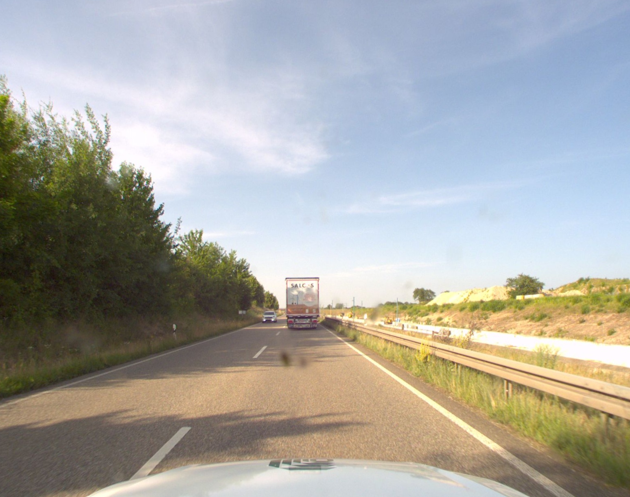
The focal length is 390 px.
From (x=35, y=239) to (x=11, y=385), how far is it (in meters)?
10.1

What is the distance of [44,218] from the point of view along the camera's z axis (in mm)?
14035

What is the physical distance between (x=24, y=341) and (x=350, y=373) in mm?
11033

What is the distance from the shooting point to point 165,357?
13.3m

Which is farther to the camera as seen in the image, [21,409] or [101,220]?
[101,220]

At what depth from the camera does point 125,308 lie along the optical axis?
22229 mm

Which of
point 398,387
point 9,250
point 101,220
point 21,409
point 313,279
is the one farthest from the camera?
point 313,279

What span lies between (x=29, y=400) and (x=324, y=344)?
40.9 ft

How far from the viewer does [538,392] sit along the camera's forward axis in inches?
213

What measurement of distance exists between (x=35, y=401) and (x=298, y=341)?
530 inches

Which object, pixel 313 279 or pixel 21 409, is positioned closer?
pixel 21 409

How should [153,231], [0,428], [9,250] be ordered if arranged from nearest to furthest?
[0,428] → [9,250] → [153,231]

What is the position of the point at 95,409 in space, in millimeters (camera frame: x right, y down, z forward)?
(-3572, 2564, 5907)

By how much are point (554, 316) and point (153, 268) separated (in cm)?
7033

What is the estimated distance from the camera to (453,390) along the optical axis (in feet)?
22.3

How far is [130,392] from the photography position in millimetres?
7250

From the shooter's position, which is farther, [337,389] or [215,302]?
[215,302]

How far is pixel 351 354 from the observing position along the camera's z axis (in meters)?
13.6

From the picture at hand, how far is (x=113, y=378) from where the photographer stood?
8914 millimetres

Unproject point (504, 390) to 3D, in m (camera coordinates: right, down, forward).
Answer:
(2.95, 2.21, 6.06)

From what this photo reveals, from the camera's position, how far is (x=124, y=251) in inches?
739

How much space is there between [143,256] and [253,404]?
60.1 feet

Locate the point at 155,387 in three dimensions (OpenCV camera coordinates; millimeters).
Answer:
(-3316, 2844, 7700)
